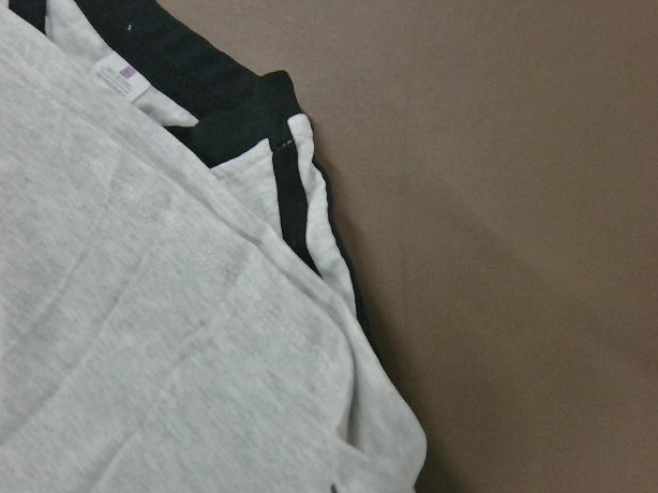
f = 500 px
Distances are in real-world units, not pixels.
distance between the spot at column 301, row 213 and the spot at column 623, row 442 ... 13.5 centimeters
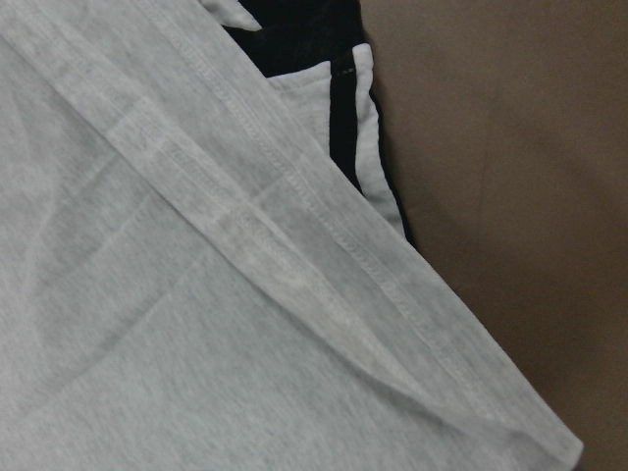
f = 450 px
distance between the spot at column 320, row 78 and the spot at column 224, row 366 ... 12.8 centimeters
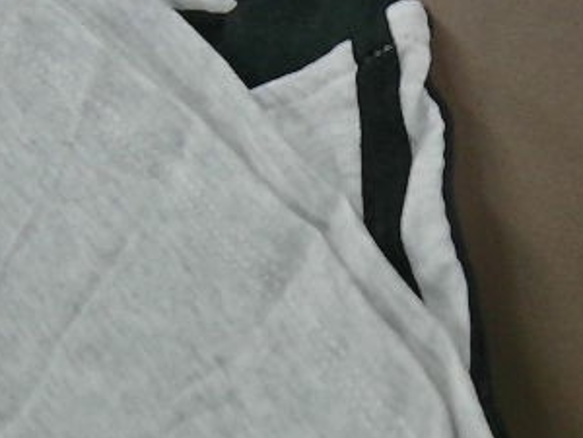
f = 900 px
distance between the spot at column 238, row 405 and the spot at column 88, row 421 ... 3.7 centimeters
